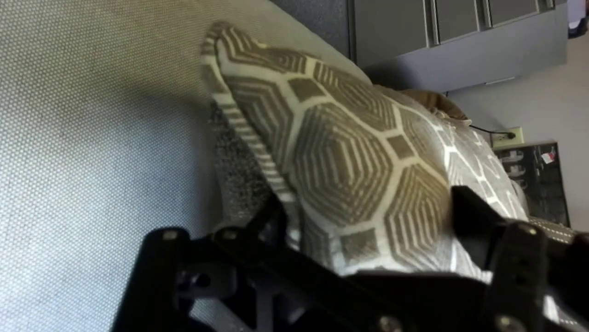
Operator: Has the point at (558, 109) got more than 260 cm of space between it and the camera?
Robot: No.
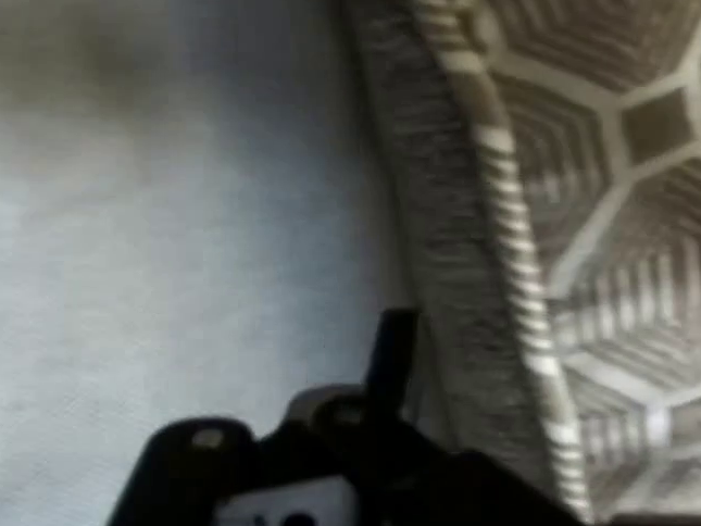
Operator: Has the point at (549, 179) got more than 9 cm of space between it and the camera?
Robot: Yes.
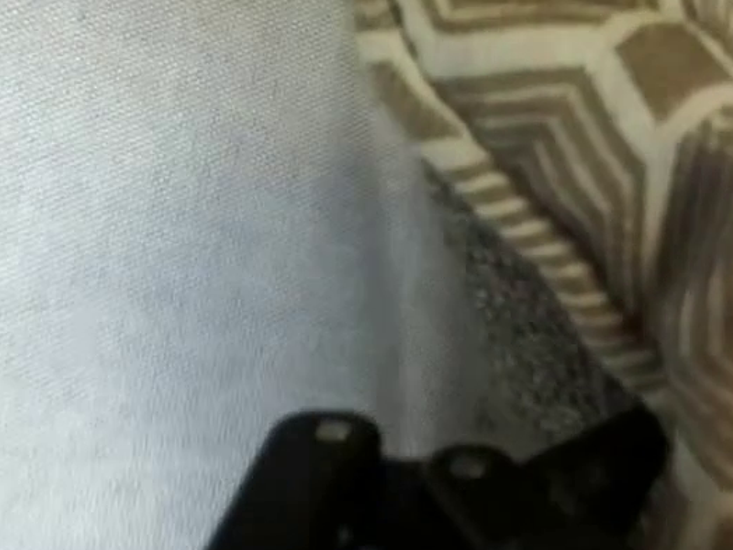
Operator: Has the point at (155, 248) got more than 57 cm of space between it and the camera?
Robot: No.
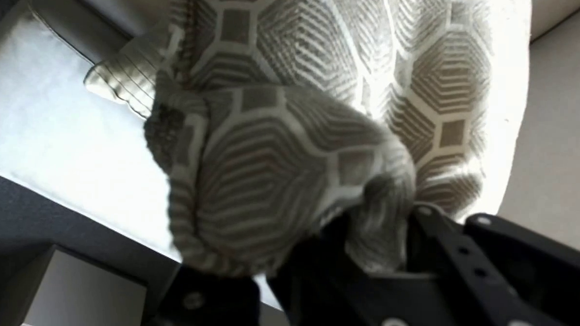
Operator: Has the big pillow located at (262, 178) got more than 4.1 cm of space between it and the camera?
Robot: Yes.
